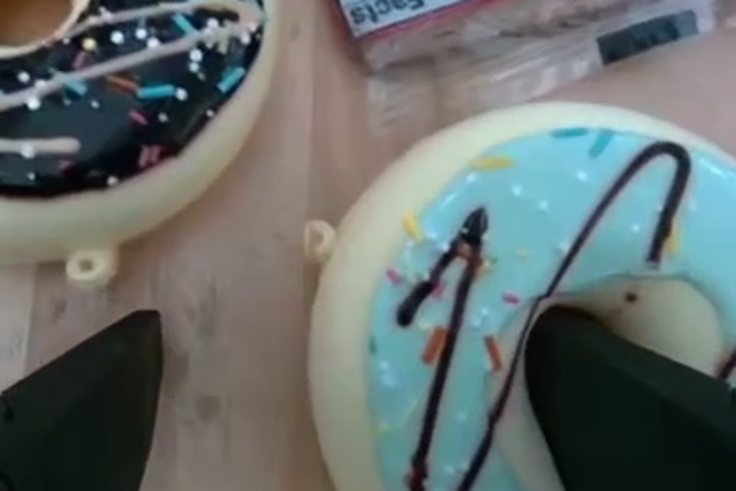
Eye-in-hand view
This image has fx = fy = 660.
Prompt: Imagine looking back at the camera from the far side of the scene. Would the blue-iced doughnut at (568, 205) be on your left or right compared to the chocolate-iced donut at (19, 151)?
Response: left

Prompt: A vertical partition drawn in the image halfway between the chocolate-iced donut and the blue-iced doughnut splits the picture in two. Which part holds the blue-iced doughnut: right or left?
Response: right

